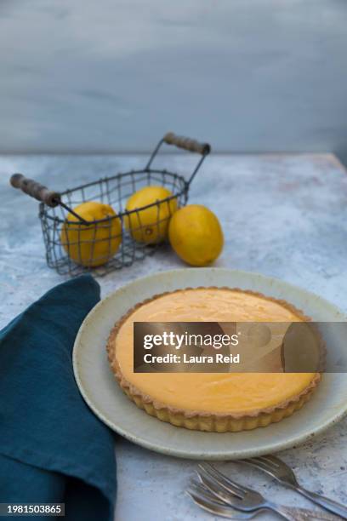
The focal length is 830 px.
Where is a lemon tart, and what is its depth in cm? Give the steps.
Location: (209, 387)
Opposite edges: (109, 340), (313, 389)
Apparent size = sqrt((313 - 109)^2 + (389 - 340)^2) = 210 px
Physical size ≈ 20.5 cm
Distance from the camera = focal length * physical size / apparent size = 830 * 20.5 / 210 = 81.0 cm
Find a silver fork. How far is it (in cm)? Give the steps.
Location: (234, 513)
Opposite edges: (186, 491), (336, 518)
Apparent size = sqrt((336 - 186)^2 + (518 - 491)^2) = 152 px
Physical size ≈ 13.4 cm
Distance from the camera = focal length * physical size / apparent size = 830 * 13.4 / 152 = 73.2 cm
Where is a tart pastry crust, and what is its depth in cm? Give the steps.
Location: (207, 415)
Opposite edges: (111, 368), (305, 402)
Apparent size = sqrt((305 - 111)^2 + (402 - 368)^2) = 197 px
Physical size ≈ 18.6 cm
Distance from the camera = focal length * physical size / apparent size = 830 * 18.6 / 197 = 78.4 cm
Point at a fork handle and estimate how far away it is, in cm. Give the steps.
Location: (299, 513)
Opposite edges: (267, 506), (336, 519)
Apparent size = sqrt((336 - 267)^2 + (519 - 506)^2) = 70 px
Physical size ≈ 6.0 cm
Distance from the camera = focal length * physical size / apparent size = 830 * 6.0 / 70 = 71.1 cm
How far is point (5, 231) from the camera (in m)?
1.284
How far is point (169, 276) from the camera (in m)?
1.031
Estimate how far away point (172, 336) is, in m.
0.880
